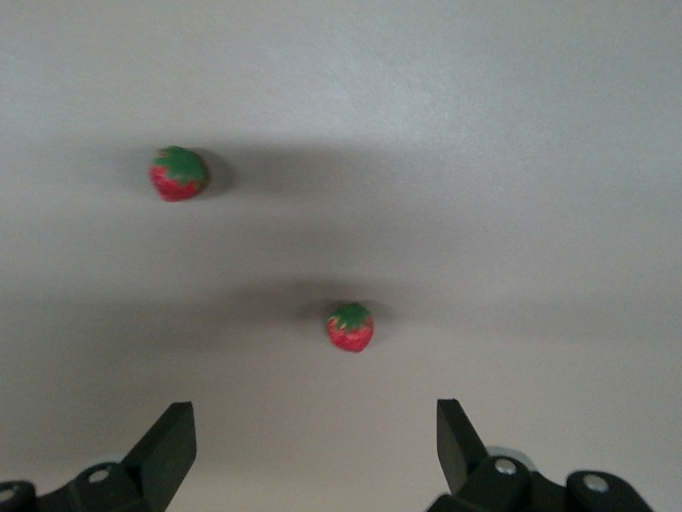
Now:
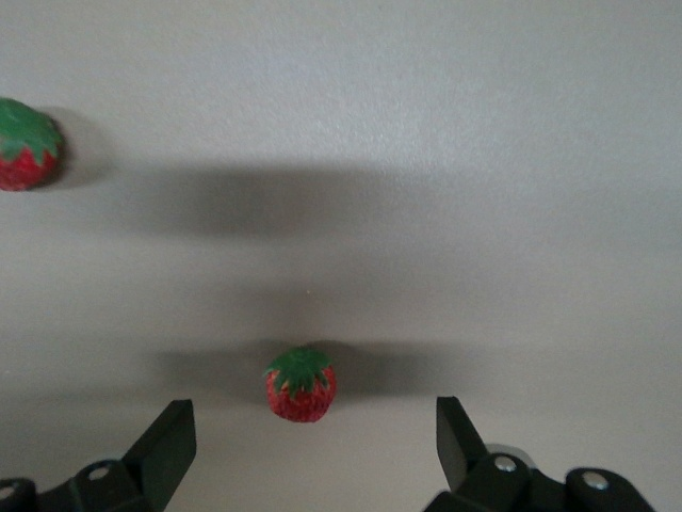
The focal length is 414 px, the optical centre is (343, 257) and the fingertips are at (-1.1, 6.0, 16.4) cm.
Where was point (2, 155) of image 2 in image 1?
[180, 184]
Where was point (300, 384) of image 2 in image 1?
[351, 328]
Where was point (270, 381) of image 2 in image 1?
[332, 324]
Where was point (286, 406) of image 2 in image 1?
[341, 341]
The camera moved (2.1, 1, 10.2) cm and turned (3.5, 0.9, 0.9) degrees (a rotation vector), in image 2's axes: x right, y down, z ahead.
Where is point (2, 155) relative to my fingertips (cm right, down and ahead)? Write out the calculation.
Match in image 1: (180, 184)
Lens distortion: small
With the camera's turn undone = (180, 184) rotated by (-3.5, -0.9, -0.9) degrees = (173, 212)
Parallax in x = 173 − 2 = 171 px
Pixels from centre = 173 − 343 = -170 px
Depth = (focal length × move right − pixels from centre × move ahead) ÷ parallax = (414 × 2.1 − (-170) × 10.2) ÷ 171 = (869.4 − (-1734)) ÷ 171 = 2603.4 ÷ 171 = 15.2 cm
Right of the camera ≈ -12.7 cm
Down from the camera ≈ -3.8 cm
From the fingertips = (right, down, depth) − fingertips = (-12.7, -3.8, 15.2) − (-1.1, 6.0, 16.4) = (-11.6, -9.8, -1.2) cm
Between the fingers? no
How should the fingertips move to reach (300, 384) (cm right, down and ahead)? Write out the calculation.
Match in image 1: (351, 328)
Lens distortion: small
With the camera's turn undone = (351, 328) rotated by (-3.5, -0.9, -0.9) degrees = (346, 354)
Parallax in x = 346 − 300 = 46 px
Pixels from centre = 346 − 343 = 3 px
Depth = (focal length × move right − pixels from centre × move ahead) ÷ parallax = (414 × 2.1 − 3 × 10.2) ÷ 46 = (869.4 − 30.6) ÷ 46 = 838.8 ÷ 46 = 18.2 cm
Right of the camera = (x − centre x) × depth ÷ focal length = (300 − 343) × 18.2 ÷ 414 = -1.9 cm
Down from the camera = (y − centre y) × depth ÷ focal length = (384 − 257) × 18.2 ÷ 414 = 5.6 cm
From the fingertips = (right, down, depth) − fingertips = (-1.9, 5.6, 18.2) − (-1.1, 6.0, 16.4) = (-0.8, -0.4, 1.8) cm
Between the fingers? no
